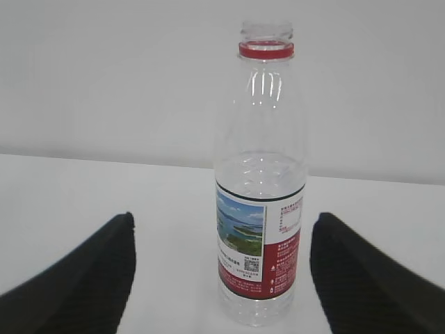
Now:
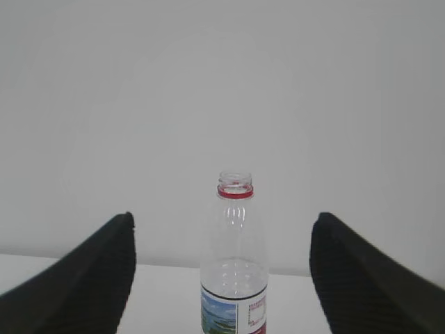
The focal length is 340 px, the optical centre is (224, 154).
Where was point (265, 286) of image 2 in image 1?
[303, 185]
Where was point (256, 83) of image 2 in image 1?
out of view
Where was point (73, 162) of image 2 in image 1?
[56, 44]
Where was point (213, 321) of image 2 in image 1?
[233, 227]
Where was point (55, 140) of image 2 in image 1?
[31, 15]
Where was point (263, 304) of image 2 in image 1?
[299, 207]
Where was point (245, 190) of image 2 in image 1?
[281, 46]
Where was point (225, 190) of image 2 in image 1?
[250, 46]
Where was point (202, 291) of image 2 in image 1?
[218, 191]
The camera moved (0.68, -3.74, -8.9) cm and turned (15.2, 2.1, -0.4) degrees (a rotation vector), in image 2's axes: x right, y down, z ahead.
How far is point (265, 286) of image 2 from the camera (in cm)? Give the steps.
Match in image 1: (303, 185)
Lens distortion: small
Without the rotation = (303, 185) rotated by (-15.2, -2.1, 0.4) degrees = (294, 280)
Parallax in x = 294 - 265 = 29 px
Pixels from centre = 294 - 224 = 70 px
Depth = (focal length * move right - pixels from centre * move ahead) / parallax = (340 * 0.68 - 70 * (-8.9)) / 29 = (231.2 - (-623)) / 29 = 854.2 / 29 = 29.5 cm
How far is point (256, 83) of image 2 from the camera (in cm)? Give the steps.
Match in image 1: out of view, so can't triangulate
Depth: about 49.6 cm
